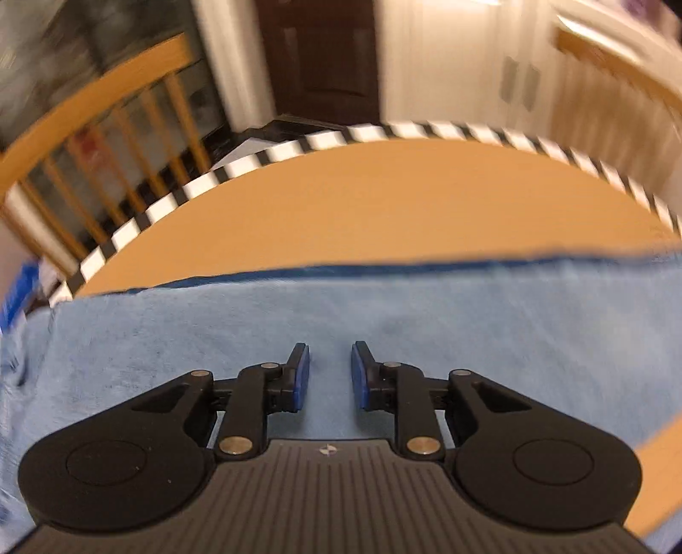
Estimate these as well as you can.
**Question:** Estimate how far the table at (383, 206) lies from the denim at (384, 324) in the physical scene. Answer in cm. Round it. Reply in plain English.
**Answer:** The denim at (384, 324) and the table at (383, 206) sit about 10 centimetres from each other.

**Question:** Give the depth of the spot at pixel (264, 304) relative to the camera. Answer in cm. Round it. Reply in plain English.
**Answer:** The picture puts the spot at pixel (264, 304) at a depth of 18 centimetres.

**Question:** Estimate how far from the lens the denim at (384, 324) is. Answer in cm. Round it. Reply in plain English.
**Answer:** The denim at (384, 324) appears at a camera distance of 17 centimetres.

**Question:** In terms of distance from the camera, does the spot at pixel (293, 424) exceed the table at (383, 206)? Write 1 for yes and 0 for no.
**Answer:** 0

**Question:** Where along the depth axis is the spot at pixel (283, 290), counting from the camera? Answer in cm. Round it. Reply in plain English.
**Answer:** From where the picture was taken, the spot at pixel (283, 290) is about 18 centimetres away.

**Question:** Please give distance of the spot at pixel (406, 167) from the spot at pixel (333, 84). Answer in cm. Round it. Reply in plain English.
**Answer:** Between the spot at pixel (406, 167) and the spot at pixel (333, 84), the distance is 165 centimetres.

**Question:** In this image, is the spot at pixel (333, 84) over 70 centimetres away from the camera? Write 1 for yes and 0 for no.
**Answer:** 1

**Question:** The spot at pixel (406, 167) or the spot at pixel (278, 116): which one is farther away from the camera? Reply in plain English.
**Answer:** In this photo, of the spot at pixel (406, 167) and the spot at pixel (278, 116), the more distant one is the spot at pixel (278, 116).

